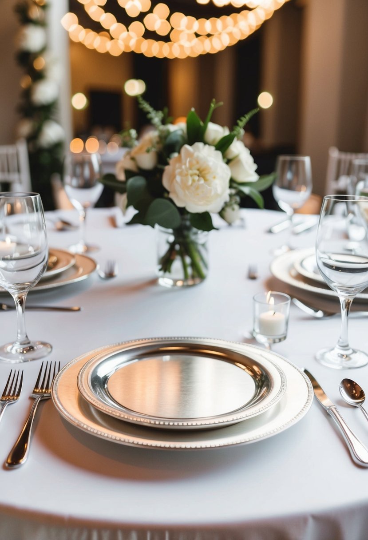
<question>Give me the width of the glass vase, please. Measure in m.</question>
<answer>0.09</answer>
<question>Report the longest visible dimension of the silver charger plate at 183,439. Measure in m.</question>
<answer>0.28</answer>
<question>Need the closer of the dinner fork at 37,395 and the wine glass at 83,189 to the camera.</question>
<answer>dinner fork</answer>
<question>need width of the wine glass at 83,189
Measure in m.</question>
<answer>0.08</answer>
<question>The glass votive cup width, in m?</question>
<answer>0.05</answer>
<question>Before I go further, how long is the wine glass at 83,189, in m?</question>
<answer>0.22</answer>
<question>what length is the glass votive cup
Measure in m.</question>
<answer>0.08</answer>
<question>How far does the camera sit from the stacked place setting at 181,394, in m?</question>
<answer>0.98</answer>
